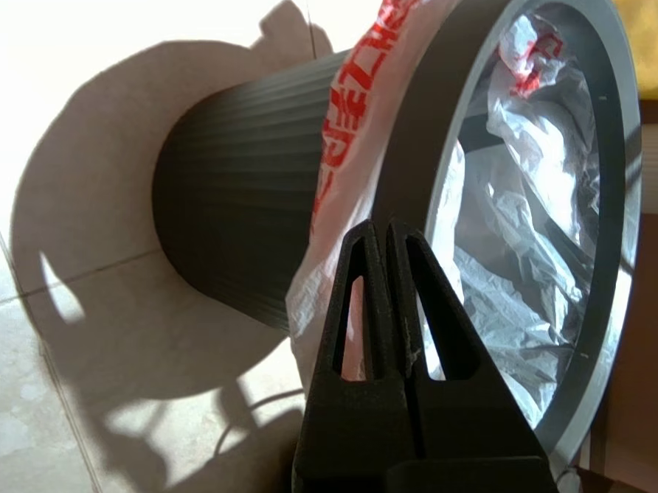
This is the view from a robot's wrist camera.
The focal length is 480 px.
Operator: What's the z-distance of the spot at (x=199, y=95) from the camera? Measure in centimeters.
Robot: It's 40.4 cm away.
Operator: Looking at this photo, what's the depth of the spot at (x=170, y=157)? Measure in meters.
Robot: The camera is 0.367 m from the spot at (x=170, y=157).
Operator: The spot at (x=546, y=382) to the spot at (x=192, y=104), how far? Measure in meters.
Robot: It's about 0.338 m.
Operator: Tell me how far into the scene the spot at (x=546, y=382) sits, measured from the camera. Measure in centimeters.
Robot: Close to 29.7 cm.
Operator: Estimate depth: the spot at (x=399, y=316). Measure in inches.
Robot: I'd estimate 3.8 in.
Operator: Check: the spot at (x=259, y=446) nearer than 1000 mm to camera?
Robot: Yes.
